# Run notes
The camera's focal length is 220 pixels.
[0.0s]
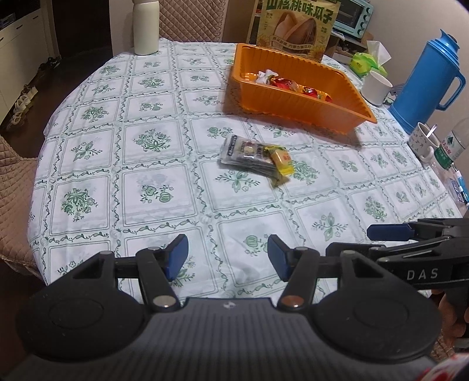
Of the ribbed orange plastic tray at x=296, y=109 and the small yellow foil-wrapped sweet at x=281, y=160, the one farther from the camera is the ribbed orange plastic tray.
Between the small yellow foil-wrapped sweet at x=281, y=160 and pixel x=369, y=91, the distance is 48.8 cm.
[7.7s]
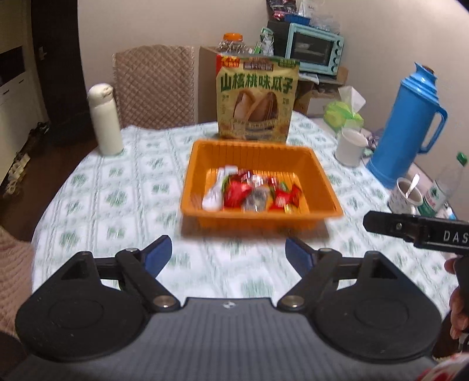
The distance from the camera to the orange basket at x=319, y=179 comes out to 42.0 cm.
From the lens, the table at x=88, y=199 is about 40.7 cm away.
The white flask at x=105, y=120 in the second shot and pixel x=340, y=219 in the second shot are 58.4 cm apart.
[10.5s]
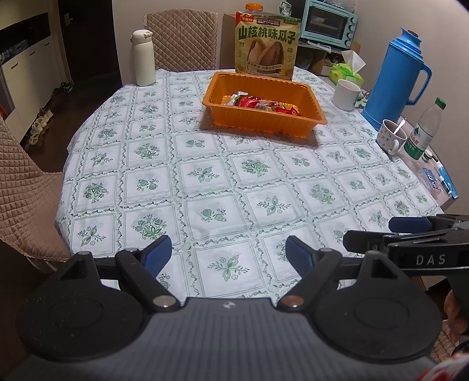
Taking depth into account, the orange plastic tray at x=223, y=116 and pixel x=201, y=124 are 6.0 cm apart.
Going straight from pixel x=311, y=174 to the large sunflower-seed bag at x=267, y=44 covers 42.8 cm.
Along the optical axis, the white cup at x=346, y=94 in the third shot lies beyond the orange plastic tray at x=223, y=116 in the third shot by 11.7 cm.
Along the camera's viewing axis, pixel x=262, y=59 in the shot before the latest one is 43.0 cm out.
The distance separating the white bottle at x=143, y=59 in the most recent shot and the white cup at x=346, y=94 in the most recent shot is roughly 64.8 cm.
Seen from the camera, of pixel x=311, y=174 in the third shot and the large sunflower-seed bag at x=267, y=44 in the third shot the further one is the large sunflower-seed bag at x=267, y=44 in the third shot.
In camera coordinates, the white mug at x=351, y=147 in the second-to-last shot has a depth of 51.6 cm.
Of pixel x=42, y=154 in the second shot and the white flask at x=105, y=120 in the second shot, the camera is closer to the white flask at x=105, y=120 in the second shot.
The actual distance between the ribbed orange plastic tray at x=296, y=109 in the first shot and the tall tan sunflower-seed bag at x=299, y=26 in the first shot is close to 29.6 cm.
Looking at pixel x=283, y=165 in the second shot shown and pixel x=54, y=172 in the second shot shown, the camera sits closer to pixel x=283, y=165 in the second shot shown.
